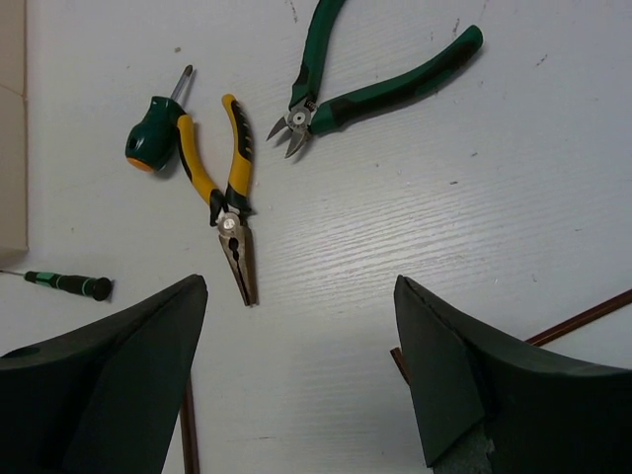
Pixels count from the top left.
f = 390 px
Operator: If this photo were flipped top to bottom, would the stubby green-handled screwdriver seen at (153, 138) appear to the left or right of the green-handled pliers seen at (380, 95)?
Robot: left
Operator: To tow the stubby green-handled screwdriver seen at (153, 138) farther from the green-handled pliers seen at (380, 95), which way should the robot drag it, right or left?
Robot: left
